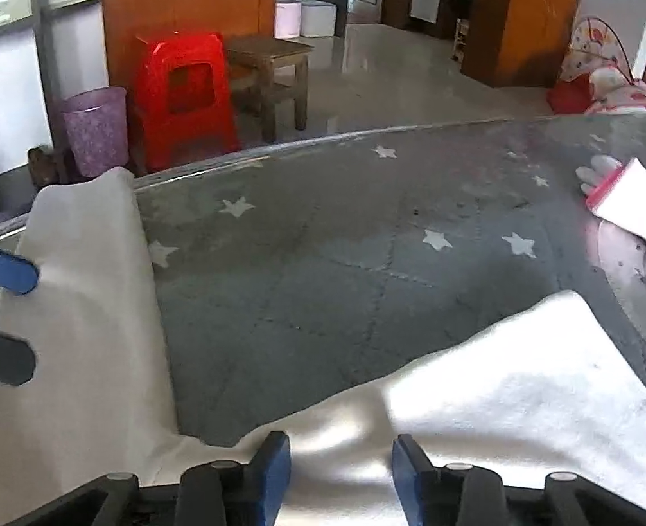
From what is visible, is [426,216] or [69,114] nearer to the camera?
[426,216]

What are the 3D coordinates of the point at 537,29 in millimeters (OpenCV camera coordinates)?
(1490, -1725, 2872)

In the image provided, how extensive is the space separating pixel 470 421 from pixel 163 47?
5.402 ft

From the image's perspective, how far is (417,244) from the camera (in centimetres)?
28.1

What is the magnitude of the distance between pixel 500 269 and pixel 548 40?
3.553m

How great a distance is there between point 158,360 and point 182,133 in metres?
1.613

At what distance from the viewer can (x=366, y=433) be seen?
0.168 metres

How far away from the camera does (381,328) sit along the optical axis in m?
0.224

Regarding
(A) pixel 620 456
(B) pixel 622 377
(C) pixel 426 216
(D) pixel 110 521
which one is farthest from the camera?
(C) pixel 426 216

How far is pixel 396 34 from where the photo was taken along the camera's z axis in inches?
161.88

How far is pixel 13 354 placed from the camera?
151mm

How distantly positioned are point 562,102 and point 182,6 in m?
2.419

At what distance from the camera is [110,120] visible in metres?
1.476

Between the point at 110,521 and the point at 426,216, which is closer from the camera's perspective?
the point at 110,521

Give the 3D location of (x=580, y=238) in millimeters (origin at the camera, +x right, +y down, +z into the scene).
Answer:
(184, -23, 308)

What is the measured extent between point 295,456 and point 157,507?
0.085m

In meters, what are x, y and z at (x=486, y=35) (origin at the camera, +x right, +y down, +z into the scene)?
(1.095, -1.607, 2.900)

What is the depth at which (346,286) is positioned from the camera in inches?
9.69

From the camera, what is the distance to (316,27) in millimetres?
3616

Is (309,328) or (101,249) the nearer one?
(309,328)

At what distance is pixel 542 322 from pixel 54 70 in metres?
1.840

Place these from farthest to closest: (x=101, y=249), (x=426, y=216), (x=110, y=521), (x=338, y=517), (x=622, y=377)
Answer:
(x=426, y=216) → (x=101, y=249) → (x=622, y=377) → (x=338, y=517) → (x=110, y=521)

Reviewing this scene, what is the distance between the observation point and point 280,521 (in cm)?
14.0
